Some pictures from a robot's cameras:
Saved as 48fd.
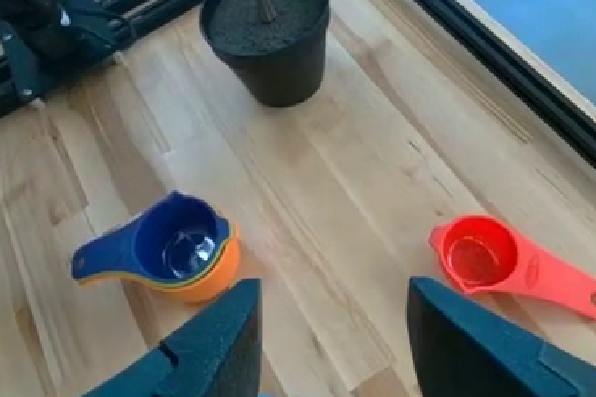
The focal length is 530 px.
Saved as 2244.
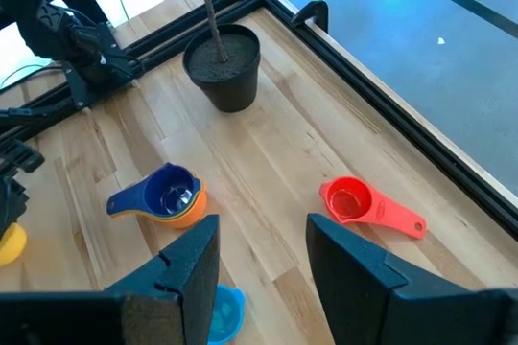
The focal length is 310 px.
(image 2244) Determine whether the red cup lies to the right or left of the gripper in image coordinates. right
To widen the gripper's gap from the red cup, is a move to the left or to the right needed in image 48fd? left
